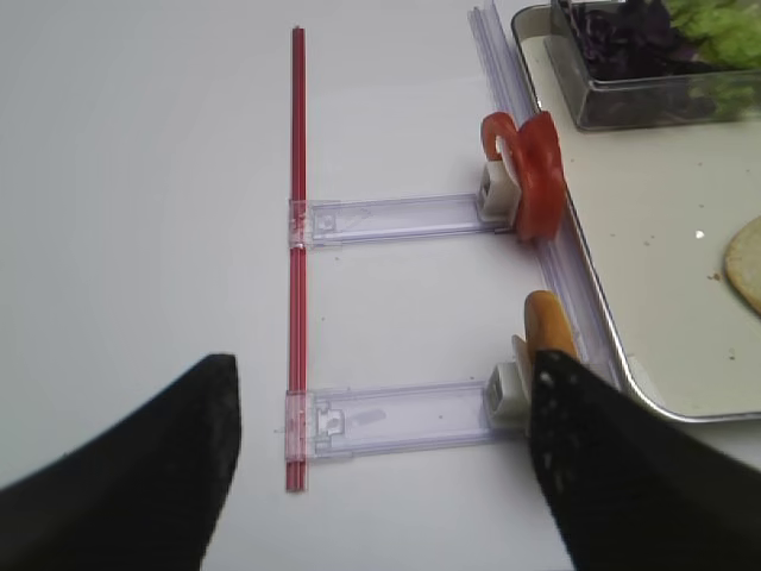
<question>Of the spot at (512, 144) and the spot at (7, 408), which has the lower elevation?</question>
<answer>spot at (7, 408)</answer>
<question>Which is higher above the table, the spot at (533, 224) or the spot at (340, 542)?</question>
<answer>spot at (533, 224)</answer>
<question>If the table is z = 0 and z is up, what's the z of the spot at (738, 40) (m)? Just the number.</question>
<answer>0.049</answer>
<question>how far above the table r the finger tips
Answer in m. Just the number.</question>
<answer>0.212</answer>
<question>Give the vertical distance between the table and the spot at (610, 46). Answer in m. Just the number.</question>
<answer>0.034</answer>
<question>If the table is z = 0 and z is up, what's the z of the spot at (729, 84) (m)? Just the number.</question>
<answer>0.036</answer>
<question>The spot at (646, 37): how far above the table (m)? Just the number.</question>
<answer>0.038</answer>
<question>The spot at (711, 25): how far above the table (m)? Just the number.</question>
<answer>0.048</answer>
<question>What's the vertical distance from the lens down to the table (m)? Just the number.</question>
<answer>0.329</answer>
